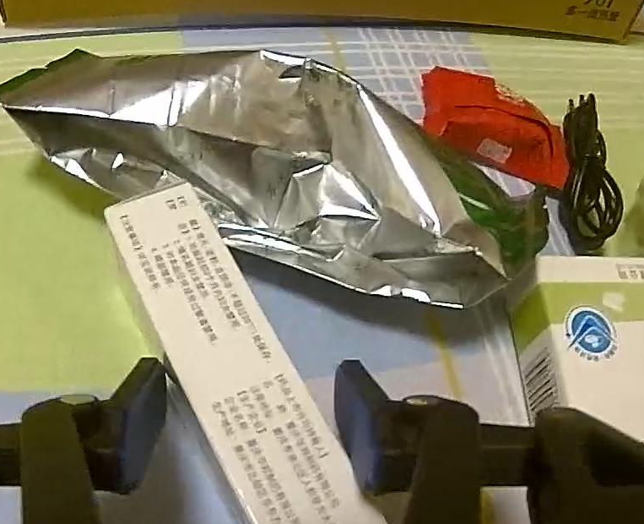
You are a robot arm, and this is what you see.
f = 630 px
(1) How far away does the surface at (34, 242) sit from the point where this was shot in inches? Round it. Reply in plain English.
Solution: 8 in or so.
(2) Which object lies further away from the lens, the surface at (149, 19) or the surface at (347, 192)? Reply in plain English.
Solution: The more distant is the surface at (149, 19).
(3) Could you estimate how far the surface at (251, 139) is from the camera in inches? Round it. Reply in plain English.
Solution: I'd estimate 7 in.
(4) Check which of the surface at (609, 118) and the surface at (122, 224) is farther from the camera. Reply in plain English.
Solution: the surface at (609, 118)
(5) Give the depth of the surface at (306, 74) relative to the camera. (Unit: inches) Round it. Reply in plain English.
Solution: Maybe 8 in.
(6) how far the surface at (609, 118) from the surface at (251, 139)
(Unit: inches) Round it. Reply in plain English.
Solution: approx 8 in
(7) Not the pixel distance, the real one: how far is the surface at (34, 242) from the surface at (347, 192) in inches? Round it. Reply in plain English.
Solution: Just about 4 in.
